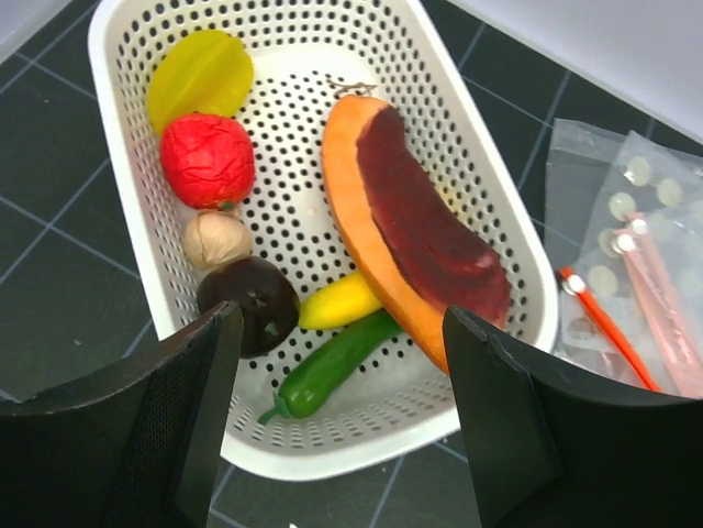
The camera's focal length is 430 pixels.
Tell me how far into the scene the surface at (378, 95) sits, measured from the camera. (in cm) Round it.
38 centimeters

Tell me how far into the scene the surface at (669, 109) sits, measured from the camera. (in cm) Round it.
46 centimeters

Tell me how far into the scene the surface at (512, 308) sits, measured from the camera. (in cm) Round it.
29 centimeters

